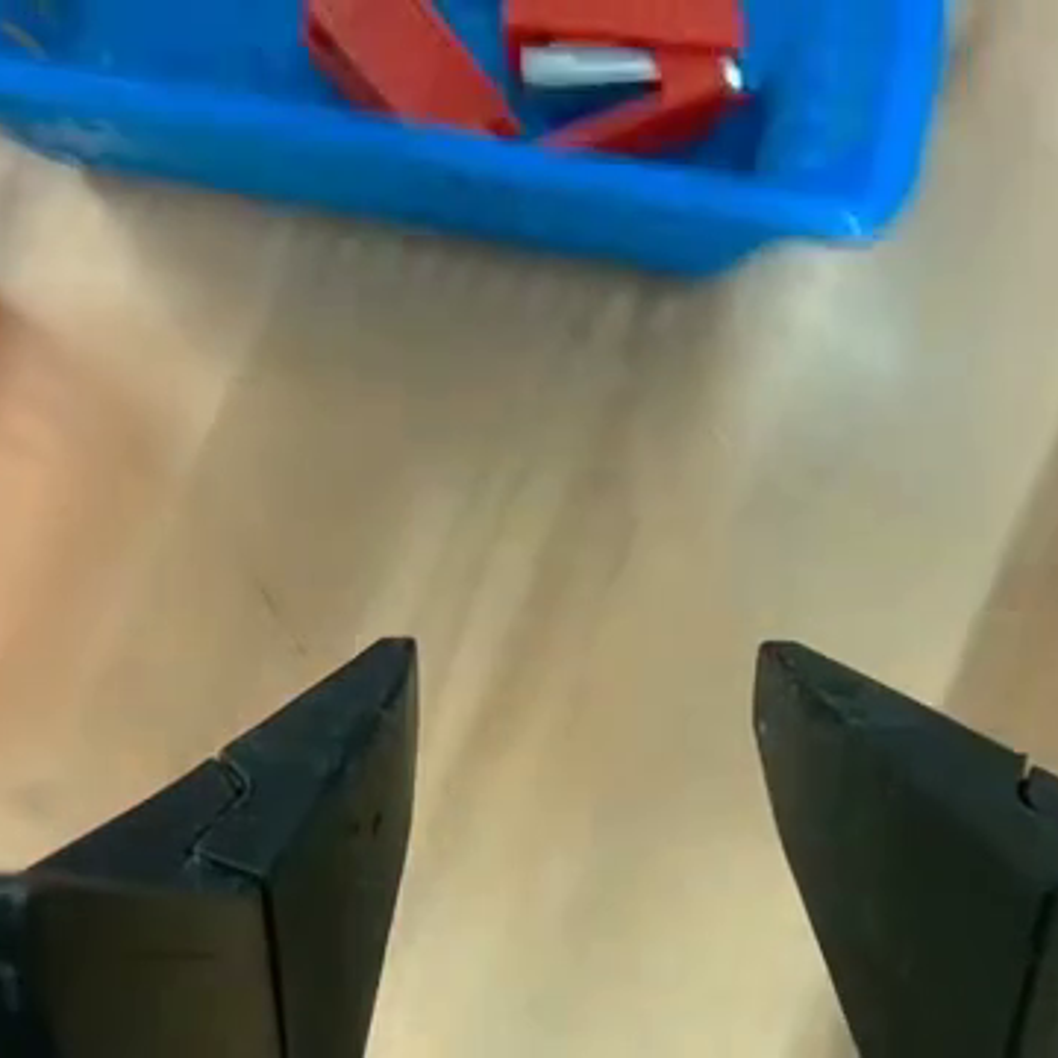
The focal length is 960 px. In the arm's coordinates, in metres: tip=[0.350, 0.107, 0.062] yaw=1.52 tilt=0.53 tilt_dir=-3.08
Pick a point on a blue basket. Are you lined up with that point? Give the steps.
Blue basket: at (148, 86)
Where the gripper would land: (585, 705)
Error right in the image ~ -0.053 m
Error up in the image ~ 0.074 m
Image right, in the arm's axes = (cos(yaw), sin(yaw)) = (cos(1.52), sin(1.52)) = (0.051, 0.999)
Image up, in the arm's axes = (-sin(yaw), cos(yaw)) = (-0.999, 0.051)
Move = error right * image right + error up * image up = -0.053 * (0.051, 0.999) + 0.074 * (-0.999, 0.051) = (-0.077, -0.049) m
Target = tip + move = (0.350, 0.107) + (-0.077, -0.049) = (0.273, 0.058) m
Distance to move = sqrt((-0.077)**2 + (-0.049)**2) = 0.091 m
Lined up (within 0.02 m)? 0.091 >= 0.02, so no
